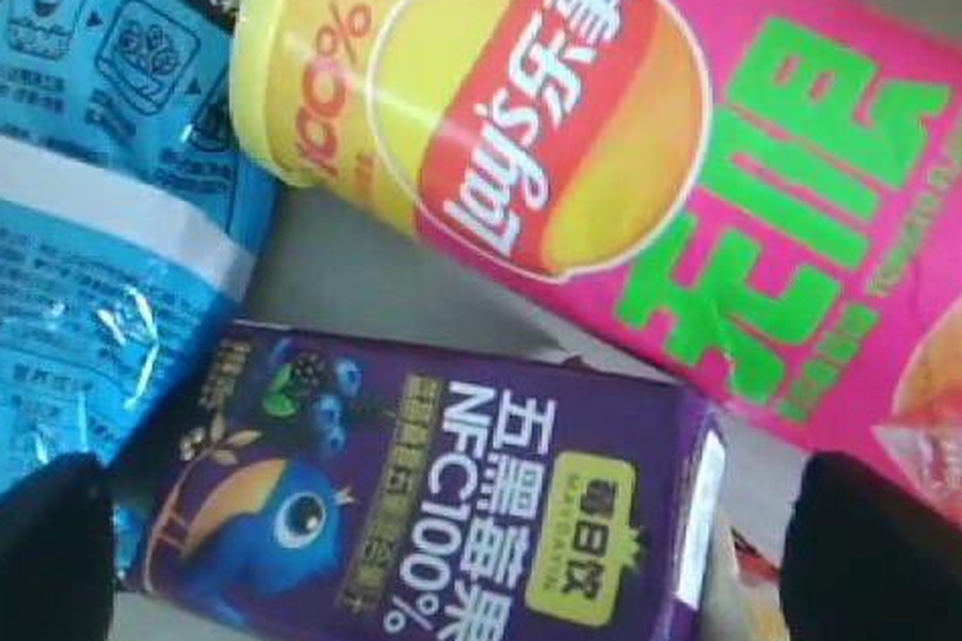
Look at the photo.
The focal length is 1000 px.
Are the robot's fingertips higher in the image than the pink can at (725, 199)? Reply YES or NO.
NO.
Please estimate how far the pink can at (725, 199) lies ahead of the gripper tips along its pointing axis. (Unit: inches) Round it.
1in.
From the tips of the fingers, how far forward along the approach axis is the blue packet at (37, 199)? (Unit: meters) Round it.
0.06m.
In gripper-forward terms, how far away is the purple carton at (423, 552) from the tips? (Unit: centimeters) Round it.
2cm.
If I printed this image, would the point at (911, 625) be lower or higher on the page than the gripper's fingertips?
Lower.
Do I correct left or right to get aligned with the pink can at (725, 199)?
Right.
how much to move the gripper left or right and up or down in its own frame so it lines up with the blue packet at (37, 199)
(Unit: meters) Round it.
Left 0.07m; up 0.02m.
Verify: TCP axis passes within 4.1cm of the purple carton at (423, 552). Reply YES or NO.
YES.
